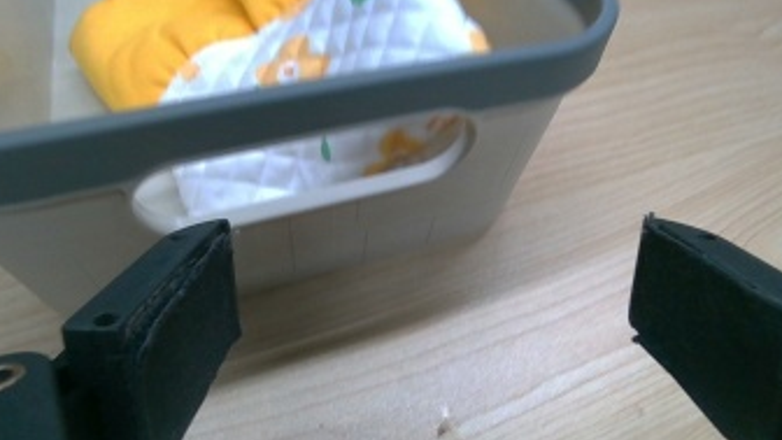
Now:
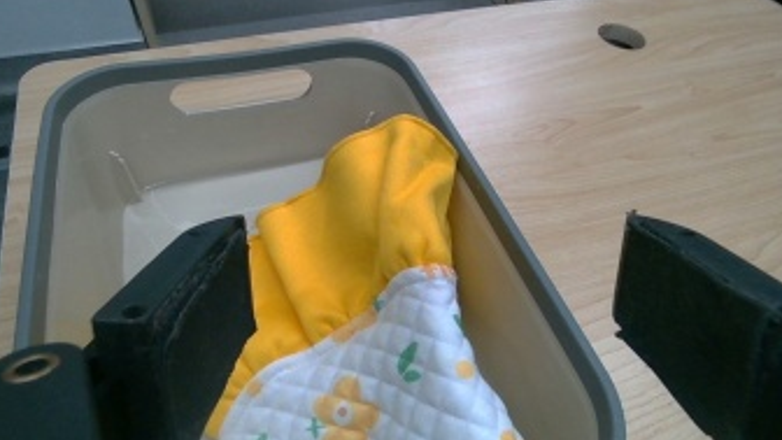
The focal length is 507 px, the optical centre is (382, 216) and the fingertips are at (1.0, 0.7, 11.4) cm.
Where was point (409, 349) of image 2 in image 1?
out of view
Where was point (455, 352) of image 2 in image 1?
out of view
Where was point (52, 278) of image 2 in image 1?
out of view
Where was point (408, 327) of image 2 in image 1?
out of view
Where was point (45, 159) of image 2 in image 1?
out of view
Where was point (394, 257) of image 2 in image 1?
out of view
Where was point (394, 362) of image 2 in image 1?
out of view
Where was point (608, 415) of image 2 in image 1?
out of view
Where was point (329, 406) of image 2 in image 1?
[274, 71]
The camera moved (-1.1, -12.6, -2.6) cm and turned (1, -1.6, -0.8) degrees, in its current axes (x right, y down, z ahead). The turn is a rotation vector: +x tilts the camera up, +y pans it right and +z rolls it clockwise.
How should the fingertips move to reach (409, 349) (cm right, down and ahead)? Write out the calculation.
Same point in image 1: out of view, so can't triangulate
Depth by eye: about 19.0 cm
Right of the camera = (x - centre x) * depth / focal length = (409 - 382) * 19.0 / 507 = 1.0 cm
Down from the camera = (y - centre y) * depth / focal length = (349 - 216) * 19.0 / 507 = 5.0 cm
From the fingertips = (right, down, depth) - fingertips = (1.0, 5.0, 19.0) - (1.0, 0.7, 11.4) = (0.0, 4.3, 7.6) cm
Is that point where the fingertips would close? no
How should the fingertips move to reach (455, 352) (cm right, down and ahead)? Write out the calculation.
Same point in image 1: out of view, so can't triangulate
Depth by eye: about 18.1 cm
Right of the camera = (x - centre x) * depth / focal length = (455 - 382) * 18.1 / 507 = 2.6 cm
Down from the camera = (y - centre y) * depth / focal length = (352 - 216) * 18.1 / 507 = 4.9 cm
From the fingertips = (right, down, depth) - fingertips = (2.6, 4.9, 18.1) - (1.0, 0.7, 11.4) = (1.6, 4.2, 6.7) cm
Is that point where the fingertips would close? no
